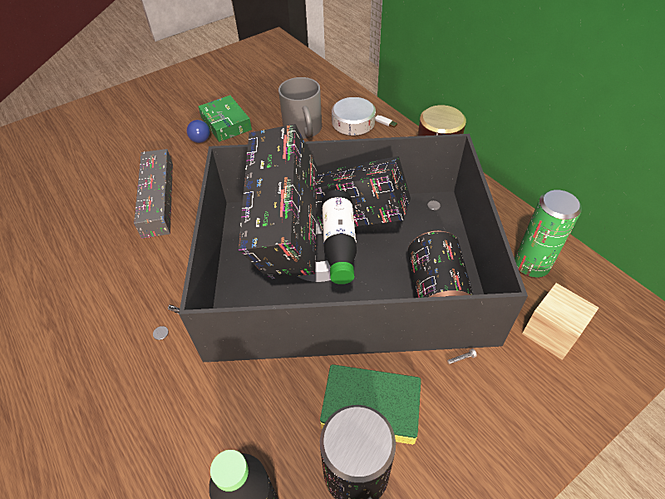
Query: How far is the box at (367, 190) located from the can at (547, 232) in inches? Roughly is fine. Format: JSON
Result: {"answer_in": 10}
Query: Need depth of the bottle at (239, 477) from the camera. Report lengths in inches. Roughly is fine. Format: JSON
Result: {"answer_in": 16}
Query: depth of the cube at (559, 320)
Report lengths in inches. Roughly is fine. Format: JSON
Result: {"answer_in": 24}
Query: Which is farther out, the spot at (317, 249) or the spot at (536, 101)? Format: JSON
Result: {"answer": "spot at (536, 101)"}
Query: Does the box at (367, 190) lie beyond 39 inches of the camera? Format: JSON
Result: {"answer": false}
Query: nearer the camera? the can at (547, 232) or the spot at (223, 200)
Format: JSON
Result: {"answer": "can at (547, 232)"}
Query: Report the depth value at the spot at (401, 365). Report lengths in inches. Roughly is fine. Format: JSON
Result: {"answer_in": 25}
